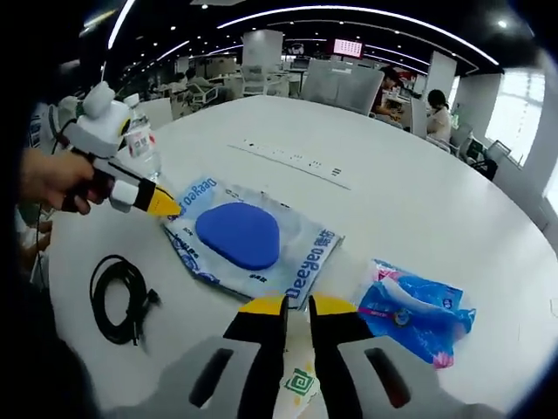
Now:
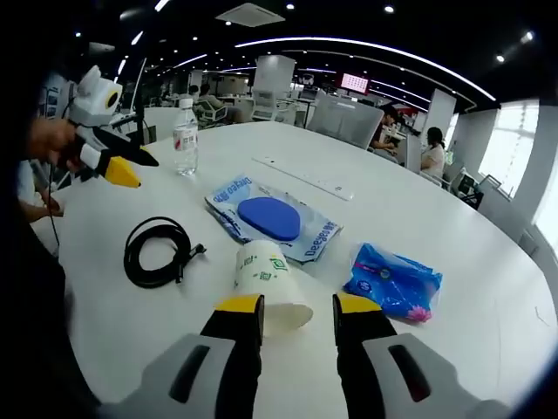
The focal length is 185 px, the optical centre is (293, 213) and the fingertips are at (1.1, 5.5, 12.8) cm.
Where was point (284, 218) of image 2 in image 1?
[257, 234]
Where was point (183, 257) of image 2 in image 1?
[136, 312]
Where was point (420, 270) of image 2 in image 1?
[448, 309]
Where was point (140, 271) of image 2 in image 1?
[108, 323]
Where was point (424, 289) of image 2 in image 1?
[450, 332]
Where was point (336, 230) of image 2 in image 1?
[334, 244]
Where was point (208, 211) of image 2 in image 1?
[163, 234]
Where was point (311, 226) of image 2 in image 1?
[296, 243]
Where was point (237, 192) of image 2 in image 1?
[197, 201]
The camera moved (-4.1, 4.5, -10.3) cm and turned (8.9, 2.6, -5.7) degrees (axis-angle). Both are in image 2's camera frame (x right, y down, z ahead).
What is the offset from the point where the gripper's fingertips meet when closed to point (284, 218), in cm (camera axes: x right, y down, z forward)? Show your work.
Same point in image 1: (257, 234)
Lens distortion: small
Without the rotation = (257, 234) rotated by (-8.9, -2.6, 5.7) degrees = (244, 260)
Shift in y = 260 - 218 = 42 px
Pixels from centre = 260 - 213 = 47 px
Depth = (focal length * move down - pixels from centre * move ahead) / shift = (185 * 4.5 - 47 * (-10.3)) / 42 = (832.5 - (-484.1)) / 42 = 1316.6 / 42 = 31.3 cm
Right of the camera = (x - centre x) * depth / focal length = (284 - 293) * 31.3 / 185 = -1.5 cm
Down from the camera = (y - centre y) * depth / focal length = (218 - 213) * 31.3 / 185 = 0.8 cm
From the fingertips = (right, down, depth) - fingertips = (-1.5, 0.8, 31.3) - (1.1, 5.5, 12.8) = (-2.6, -4.7, 18.5) cm
Is that point where the fingertips would close? no
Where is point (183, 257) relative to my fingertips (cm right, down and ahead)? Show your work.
Same point in image 1: (136, 312)
Lens distortion: too large to triangulate
Depth by eye ~ 20.9 cm
Right of the camera ~ -14.7 cm
Down from the camera ~ 5.9 cm
From the fingertips = (right, down, depth) - fingertips = (-14.7, 5.9, 20.9) - (1.1, 5.5, 12.8) = (-15.8, 0.4, 8.1) cm
Is that point where the fingertips would close? no
